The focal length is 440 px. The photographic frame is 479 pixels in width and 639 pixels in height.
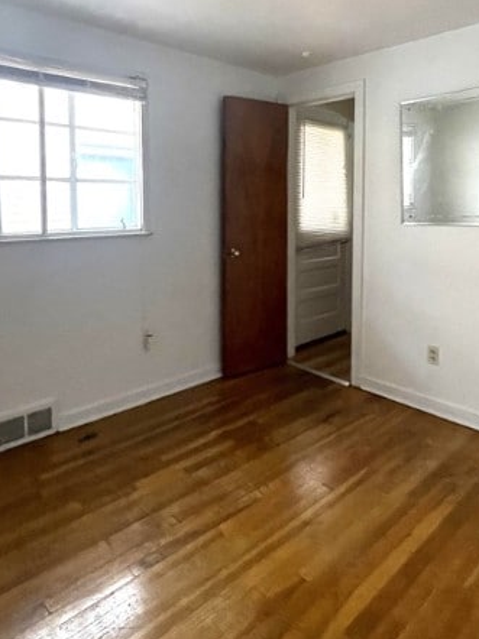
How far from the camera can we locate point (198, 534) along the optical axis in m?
2.00

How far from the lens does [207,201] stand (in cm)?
316

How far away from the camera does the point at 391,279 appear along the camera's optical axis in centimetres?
307

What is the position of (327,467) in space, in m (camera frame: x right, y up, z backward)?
(0.44, -0.71, -2.45)

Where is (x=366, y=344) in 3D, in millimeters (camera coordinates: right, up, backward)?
(910, -138, -3308)

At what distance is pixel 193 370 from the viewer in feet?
11.1

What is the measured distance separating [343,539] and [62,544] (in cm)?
112

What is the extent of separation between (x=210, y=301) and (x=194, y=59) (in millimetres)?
1793

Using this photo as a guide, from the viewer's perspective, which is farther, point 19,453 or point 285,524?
point 19,453

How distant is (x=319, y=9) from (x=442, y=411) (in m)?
2.53

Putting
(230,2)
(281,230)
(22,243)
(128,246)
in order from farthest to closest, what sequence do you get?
(281,230), (128,246), (22,243), (230,2)

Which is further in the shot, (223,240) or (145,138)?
(223,240)

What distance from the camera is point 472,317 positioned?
2753 millimetres

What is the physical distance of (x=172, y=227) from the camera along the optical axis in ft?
9.86

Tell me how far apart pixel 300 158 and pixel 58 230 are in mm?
2138

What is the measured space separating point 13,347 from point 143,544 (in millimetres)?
1244

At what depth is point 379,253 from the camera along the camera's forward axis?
10.1 ft

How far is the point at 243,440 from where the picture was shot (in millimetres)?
2688

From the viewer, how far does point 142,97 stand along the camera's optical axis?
258 cm

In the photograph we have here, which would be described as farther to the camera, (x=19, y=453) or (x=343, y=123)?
(x=343, y=123)

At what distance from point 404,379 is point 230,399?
119 cm

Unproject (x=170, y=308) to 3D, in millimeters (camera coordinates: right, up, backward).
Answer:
(-504, 109, -3144)

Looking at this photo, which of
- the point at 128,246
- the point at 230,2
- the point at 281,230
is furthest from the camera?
the point at 281,230
